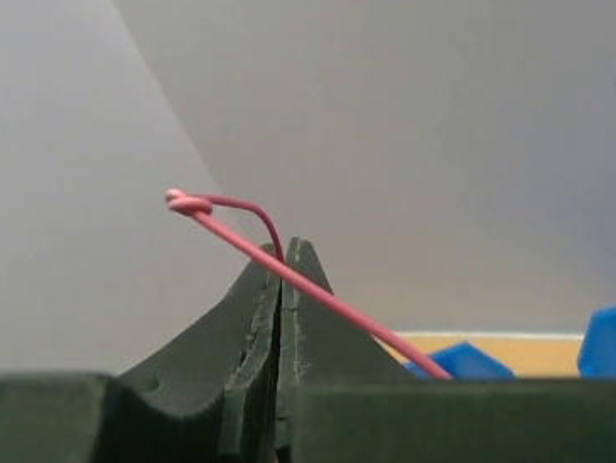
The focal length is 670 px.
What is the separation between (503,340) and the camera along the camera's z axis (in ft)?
3.06

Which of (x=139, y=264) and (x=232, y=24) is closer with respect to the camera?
(x=232, y=24)

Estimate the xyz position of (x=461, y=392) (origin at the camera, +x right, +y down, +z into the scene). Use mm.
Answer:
(8, 8, 34)

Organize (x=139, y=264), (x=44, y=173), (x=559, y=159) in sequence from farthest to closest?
(x=139, y=264) > (x=44, y=173) > (x=559, y=159)

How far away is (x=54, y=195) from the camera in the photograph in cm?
91.1

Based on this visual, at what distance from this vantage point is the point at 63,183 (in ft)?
3.02

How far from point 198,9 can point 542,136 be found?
50.2cm

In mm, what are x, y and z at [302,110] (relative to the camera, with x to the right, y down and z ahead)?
(-7, -169, 922)

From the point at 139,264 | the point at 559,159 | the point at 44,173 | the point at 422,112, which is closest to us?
the point at 559,159

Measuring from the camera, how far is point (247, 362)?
84mm

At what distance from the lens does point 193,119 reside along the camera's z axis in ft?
3.49

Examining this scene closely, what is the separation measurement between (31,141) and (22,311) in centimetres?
22.6

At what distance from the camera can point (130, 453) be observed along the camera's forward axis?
3.7cm

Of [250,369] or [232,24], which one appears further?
[232,24]

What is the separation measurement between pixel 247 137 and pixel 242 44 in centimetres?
15.6

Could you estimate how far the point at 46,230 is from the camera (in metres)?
0.90

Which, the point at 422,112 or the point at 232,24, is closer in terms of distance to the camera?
the point at 422,112

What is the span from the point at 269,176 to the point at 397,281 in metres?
0.25

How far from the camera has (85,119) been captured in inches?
37.37

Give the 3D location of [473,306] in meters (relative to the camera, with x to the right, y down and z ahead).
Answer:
(0.234, 0.105, 0.954)

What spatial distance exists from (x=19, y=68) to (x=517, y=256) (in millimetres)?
706

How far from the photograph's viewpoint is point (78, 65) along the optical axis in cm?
94.7

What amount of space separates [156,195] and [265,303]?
37.49 inches
